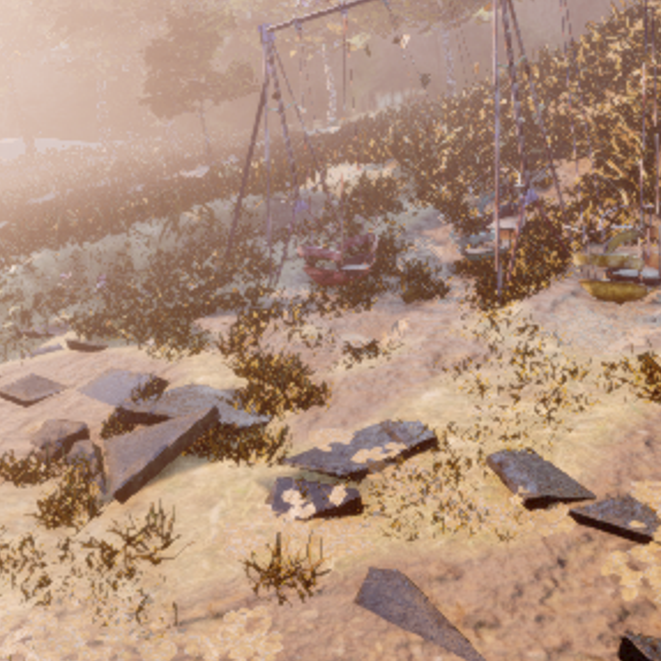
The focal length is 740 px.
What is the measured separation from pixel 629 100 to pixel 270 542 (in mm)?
18056

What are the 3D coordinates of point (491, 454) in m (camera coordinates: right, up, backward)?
(1.75, -1.38, -9.29)

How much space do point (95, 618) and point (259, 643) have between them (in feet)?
5.24

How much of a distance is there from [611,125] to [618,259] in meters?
11.4

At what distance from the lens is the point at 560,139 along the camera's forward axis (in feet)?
89.7

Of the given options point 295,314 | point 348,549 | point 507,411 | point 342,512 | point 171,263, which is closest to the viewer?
point 348,549

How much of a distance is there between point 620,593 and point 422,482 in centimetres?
226

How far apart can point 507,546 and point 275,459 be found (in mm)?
3275

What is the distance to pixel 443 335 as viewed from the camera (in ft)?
44.0

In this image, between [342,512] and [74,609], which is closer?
[74,609]

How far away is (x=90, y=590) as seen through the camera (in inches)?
299

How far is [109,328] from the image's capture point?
16.6 m

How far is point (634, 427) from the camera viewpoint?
969 centimetres

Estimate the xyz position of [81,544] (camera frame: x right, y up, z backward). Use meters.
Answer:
(-2.95, -2.50, -8.55)

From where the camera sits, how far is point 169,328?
51.4 feet

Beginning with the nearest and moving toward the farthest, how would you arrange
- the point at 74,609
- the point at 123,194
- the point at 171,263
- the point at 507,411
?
the point at 74,609 < the point at 507,411 < the point at 171,263 < the point at 123,194

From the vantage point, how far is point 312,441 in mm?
10381

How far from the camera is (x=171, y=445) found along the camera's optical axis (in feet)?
32.4

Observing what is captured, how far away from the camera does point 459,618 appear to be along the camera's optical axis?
7005 mm

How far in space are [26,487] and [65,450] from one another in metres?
1.20

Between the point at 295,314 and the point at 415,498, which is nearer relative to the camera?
the point at 415,498

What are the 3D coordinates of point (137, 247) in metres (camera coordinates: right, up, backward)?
(-6.25, 2.68, -22.78)

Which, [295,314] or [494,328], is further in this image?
[295,314]
